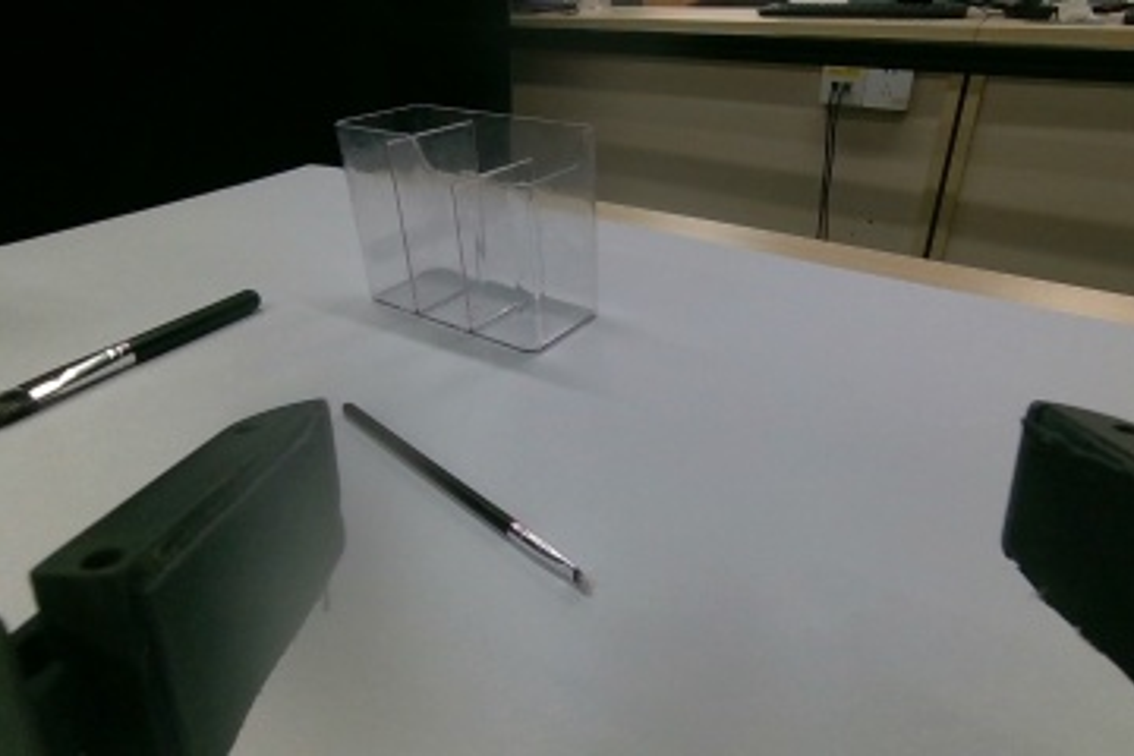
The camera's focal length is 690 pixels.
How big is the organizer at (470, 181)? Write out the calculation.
Real span ≈ 12.2 cm
Edges: (466, 111), (466, 332)
Span in the image = 332 - 111 = 221 px
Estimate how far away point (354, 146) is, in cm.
34.6
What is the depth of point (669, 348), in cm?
34.4
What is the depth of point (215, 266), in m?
0.452
